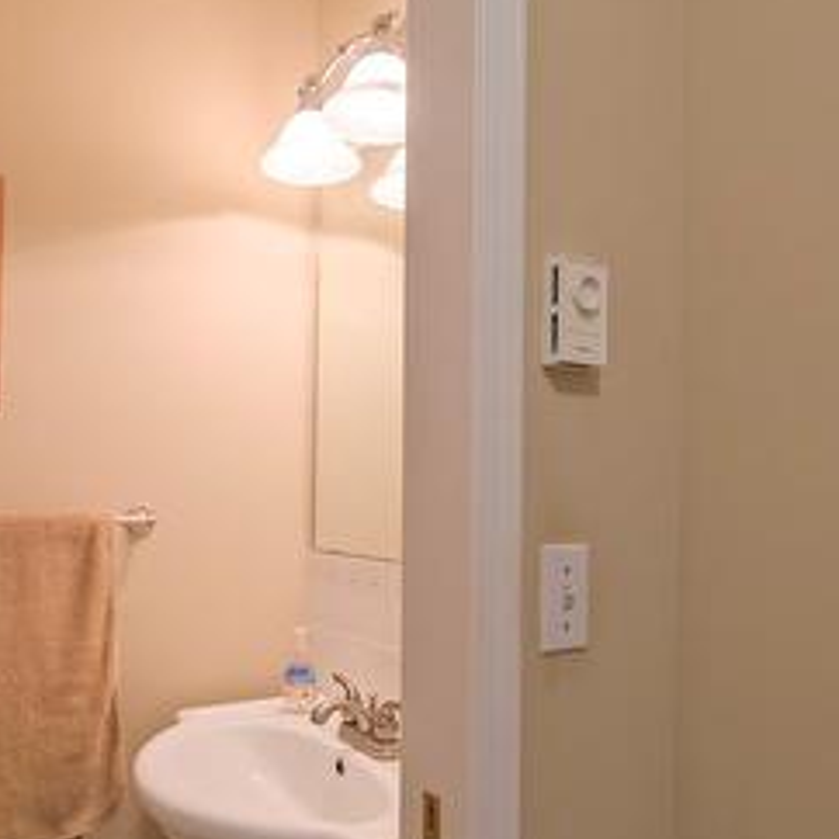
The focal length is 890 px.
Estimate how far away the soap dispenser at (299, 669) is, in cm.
187.3
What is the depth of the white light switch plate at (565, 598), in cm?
87.9
